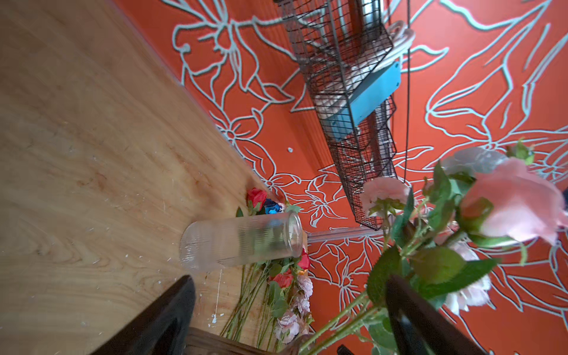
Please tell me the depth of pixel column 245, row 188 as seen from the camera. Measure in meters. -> Depth: 0.567m.
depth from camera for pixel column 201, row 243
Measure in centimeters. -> Approximately 33.3cm.
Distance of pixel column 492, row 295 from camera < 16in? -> No
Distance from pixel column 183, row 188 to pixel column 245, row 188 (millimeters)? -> About 204mm, straight-line.
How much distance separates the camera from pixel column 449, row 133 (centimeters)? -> About 52.1cm.
